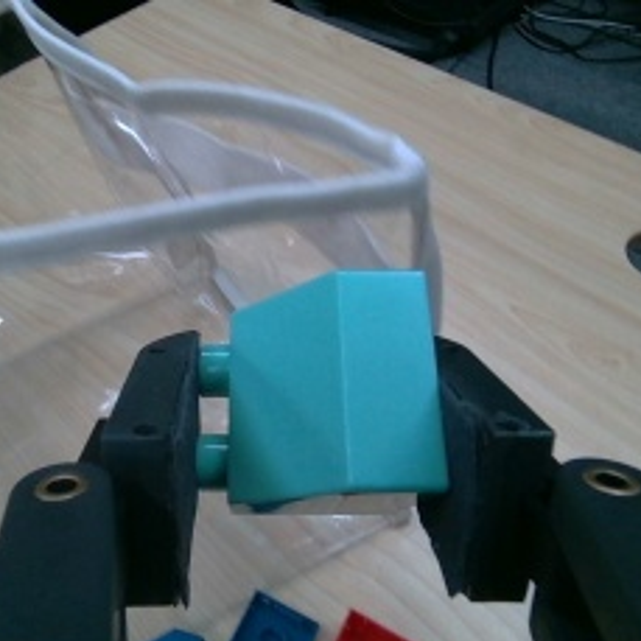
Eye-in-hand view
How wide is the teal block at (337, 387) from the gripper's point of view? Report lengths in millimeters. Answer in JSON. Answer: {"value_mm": 32}
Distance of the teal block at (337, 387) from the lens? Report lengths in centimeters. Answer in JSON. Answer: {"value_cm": 8.6}
